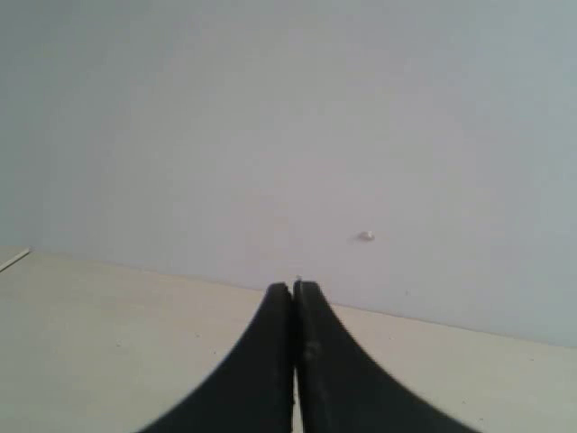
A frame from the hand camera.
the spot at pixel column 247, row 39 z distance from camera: 22.1 in
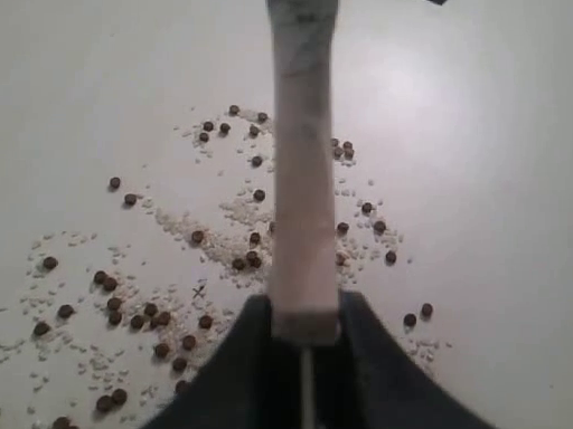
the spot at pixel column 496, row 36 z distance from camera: 21.5 in
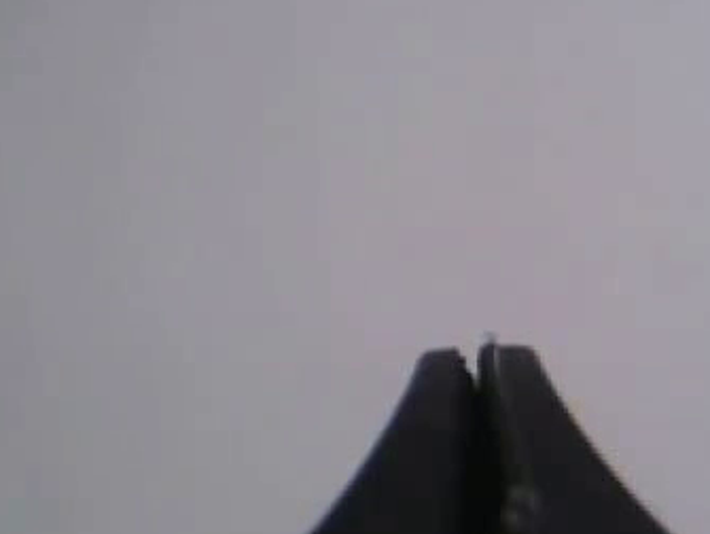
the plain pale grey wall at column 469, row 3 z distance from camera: 22.7 in
